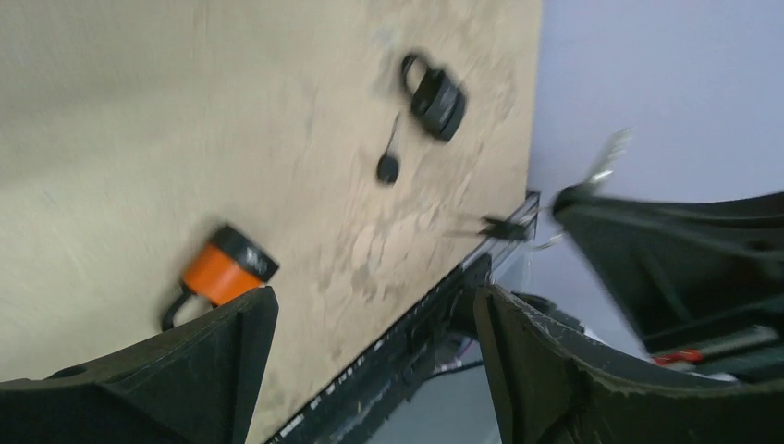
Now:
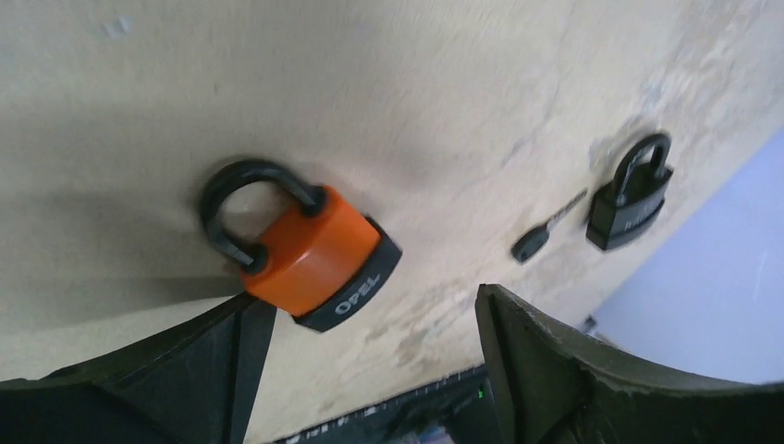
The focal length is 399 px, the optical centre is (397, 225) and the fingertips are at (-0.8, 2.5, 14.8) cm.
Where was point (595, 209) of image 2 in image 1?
[421, 120]
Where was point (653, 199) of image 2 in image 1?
[445, 91]
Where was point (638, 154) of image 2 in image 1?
[407, 74]
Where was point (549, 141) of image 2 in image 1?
[330, 106]
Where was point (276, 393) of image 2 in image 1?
[285, 353]
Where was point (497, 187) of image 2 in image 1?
[320, 150]
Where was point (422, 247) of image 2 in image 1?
[301, 213]
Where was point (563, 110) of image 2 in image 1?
[320, 86]
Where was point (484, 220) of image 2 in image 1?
[333, 174]
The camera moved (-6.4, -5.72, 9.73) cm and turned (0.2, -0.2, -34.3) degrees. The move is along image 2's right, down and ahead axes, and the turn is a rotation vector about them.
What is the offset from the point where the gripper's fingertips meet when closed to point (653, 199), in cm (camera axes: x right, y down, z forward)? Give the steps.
Same point in image 1: (445, 91)
Lens distortion: small
With the camera's turn undone = (445, 91) rotated by (-0.2, 0.2, 34.3) degrees = (513, 143)
Disparity in x = 513 - 653 = -140 px
Pixels from centre = 513 - 397 = 116 px
Depth = (focal length * move right - pixels from centre * move ahead) / disparity = (399 * (-6.4) - 116 * 9.73) / (-140) = (-2553.6 - 1128.68) / (-140) = -3682.28 / (-140) = 26.3 cm
Right of the camera ≈ 17.0 cm
Down from the camera ≈ -1.8 cm
From the fingertips = (right, down, depth) - fingertips = (17.0, -1.8, 26.3) - (-0.8, 2.5, 14.8) = (17.8, -4.3, 11.5) cm
Is that point where the fingertips would close? no
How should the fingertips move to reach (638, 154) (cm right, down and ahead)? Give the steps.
Same point in image 1: (407, 74)
Lens distortion: small
With the camera's turn undone = (407, 74) rotated by (-0.2, 0.2, 34.3) degrees = (491, 108)
Disparity in x = 491 - 638 = -147 px
Pixels from centre = 491 - 397 = 94 px
Depth = (focal length * move right - pixels from centre * move ahead) / disparity = (399 * (-6.4) - 94 * 9.73) / (-147) = (-2553.6 - 914.62) / (-147) = -3468.22 / (-147) = 23.6 cm
Right of the camera = (x - centre x) * depth / focal length = (638 - 397) * 23.6 / 399 = 14.3 cm
Down from the camera = (y - centre y) * depth / focal length = (154 - 225) * 23.6 / 399 = -4.2 cm
From the fingertips = (right, down, depth) - fingertips = (14.3, -4.2, 23.6) - (-0.8, 2.5, 14.8) = (15.1, -6.7, 8.8) cm
Is that point where the fingertips would close? no
